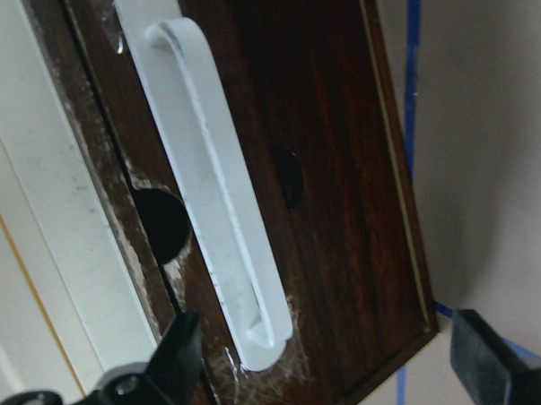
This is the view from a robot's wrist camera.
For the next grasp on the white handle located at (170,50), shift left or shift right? Left, no doubt.
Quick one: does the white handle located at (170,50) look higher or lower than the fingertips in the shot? The white handle located at (170,50) is higher in the shot.
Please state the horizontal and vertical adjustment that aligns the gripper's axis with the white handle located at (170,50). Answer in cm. Go 6 centimetres left and 10 centimetres up.
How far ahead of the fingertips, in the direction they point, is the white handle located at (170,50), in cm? 4 centimetres ahead.
